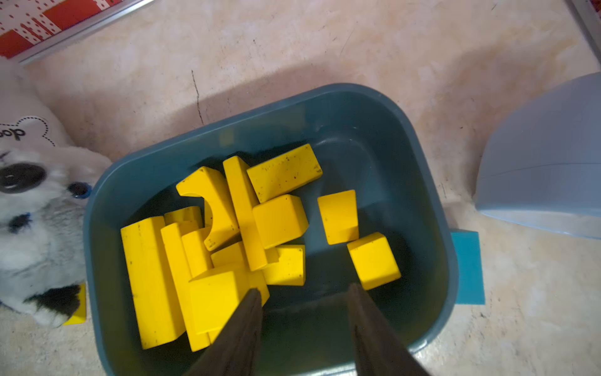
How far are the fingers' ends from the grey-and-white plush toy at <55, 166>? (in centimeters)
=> 20.4 cm
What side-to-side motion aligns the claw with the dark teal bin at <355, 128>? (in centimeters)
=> right by 4.5 cm
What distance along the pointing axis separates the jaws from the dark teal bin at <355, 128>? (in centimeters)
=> 12.5 cm
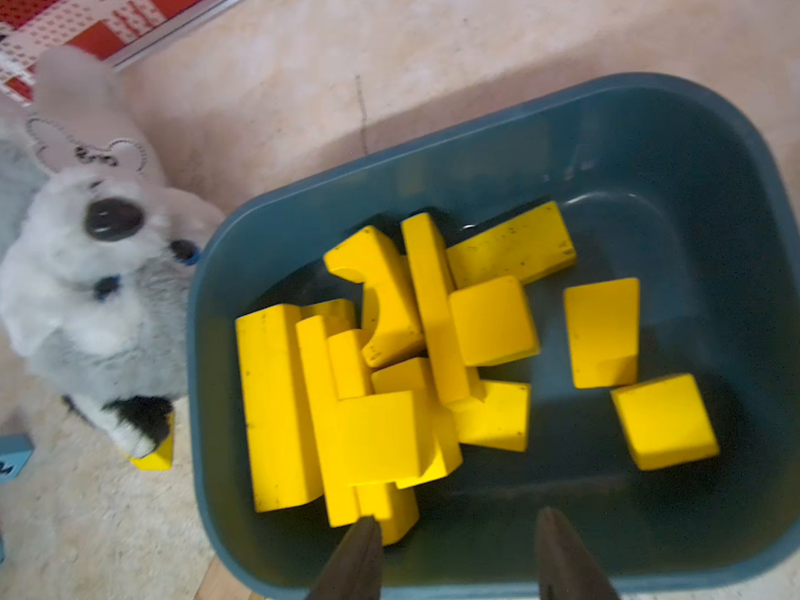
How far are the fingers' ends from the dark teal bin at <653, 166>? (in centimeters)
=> 16.8 cm
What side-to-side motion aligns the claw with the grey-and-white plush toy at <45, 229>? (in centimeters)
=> left by 18.1 cm
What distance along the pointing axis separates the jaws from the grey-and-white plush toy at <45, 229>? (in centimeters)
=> 10.6 cm
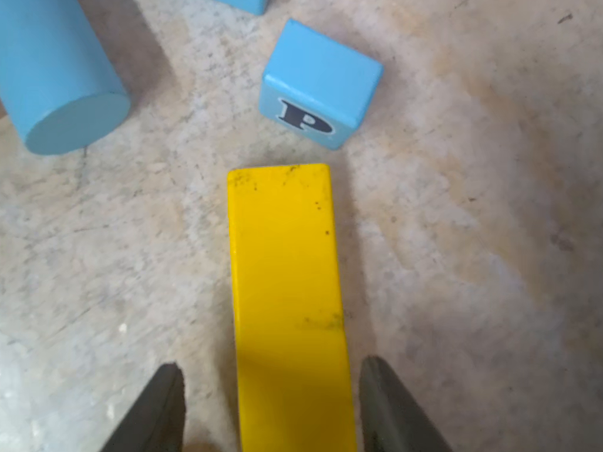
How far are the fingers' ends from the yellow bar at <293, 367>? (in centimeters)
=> 1.2 cm
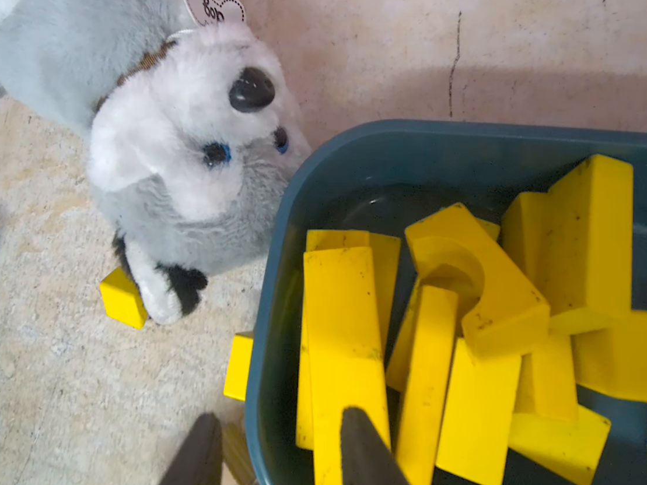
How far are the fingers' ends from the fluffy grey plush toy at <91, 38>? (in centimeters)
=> 18.2 cm
